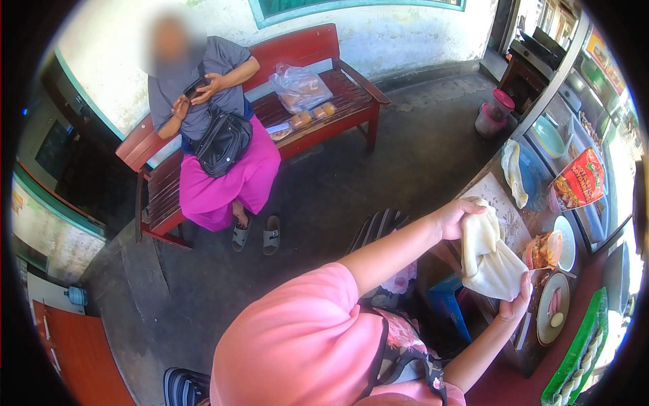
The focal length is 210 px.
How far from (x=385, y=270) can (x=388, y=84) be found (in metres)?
1.630

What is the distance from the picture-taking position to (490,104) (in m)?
1.099

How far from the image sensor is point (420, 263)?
2.954 ft

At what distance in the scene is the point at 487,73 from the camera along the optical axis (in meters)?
1.600

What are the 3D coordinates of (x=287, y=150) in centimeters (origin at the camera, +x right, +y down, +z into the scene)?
(-20.3, -27.0, 95.0)

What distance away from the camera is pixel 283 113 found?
3.352ft

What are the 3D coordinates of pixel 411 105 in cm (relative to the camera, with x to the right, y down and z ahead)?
(67.2, -85.0, 148.9)

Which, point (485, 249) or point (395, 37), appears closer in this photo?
point (485, 249)

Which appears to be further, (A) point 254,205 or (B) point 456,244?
(A) point 254,205

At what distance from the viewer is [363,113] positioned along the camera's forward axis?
1000mm

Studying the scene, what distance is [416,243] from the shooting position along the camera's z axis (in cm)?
36.0

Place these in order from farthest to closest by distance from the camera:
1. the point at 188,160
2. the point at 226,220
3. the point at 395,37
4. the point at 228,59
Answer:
the point at 395,37
the point at 226,220
the point at 188,160
the point at 228,59

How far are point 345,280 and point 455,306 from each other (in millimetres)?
537

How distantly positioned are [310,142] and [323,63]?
595mm

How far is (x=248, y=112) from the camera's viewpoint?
84.9cm

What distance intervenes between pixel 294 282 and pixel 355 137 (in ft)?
4.238

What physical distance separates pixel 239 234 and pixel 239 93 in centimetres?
79.9

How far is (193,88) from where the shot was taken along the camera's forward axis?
0.503 meters

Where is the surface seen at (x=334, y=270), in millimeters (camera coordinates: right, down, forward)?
(7, 106, 338)

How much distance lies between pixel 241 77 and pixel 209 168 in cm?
40.6

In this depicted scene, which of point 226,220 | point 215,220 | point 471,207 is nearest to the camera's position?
point 471,207

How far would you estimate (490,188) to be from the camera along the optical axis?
403 millimetres

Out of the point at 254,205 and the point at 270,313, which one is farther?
the point at 254,205
